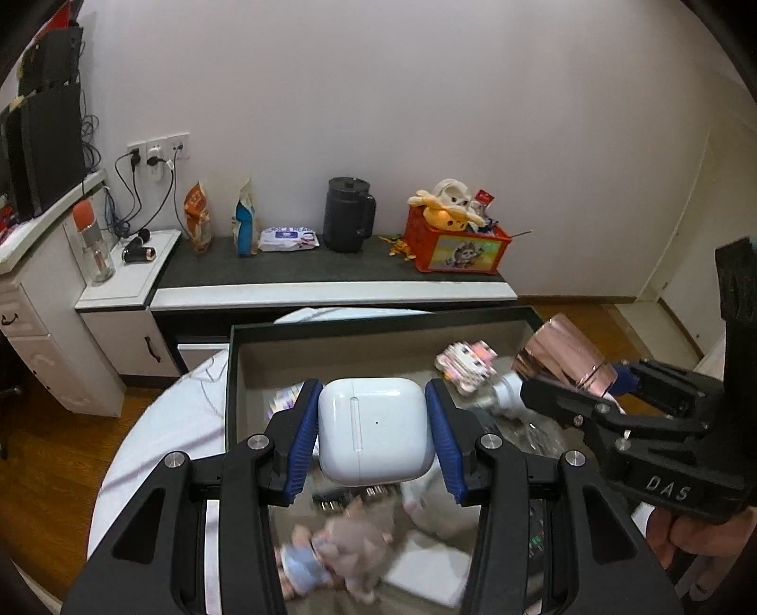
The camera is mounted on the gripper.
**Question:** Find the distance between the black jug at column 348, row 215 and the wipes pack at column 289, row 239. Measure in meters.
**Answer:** 0.219 m

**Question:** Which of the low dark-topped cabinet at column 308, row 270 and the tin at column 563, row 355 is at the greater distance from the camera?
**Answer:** the low dark-topped cabinet

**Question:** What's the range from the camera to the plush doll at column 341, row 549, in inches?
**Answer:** 4.6 in

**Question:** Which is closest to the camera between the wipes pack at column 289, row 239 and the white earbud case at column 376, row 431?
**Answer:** the white earbud case

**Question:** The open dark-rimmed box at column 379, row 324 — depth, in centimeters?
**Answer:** 23.2 cm

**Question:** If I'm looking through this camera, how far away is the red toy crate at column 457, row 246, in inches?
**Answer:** 35.9 in

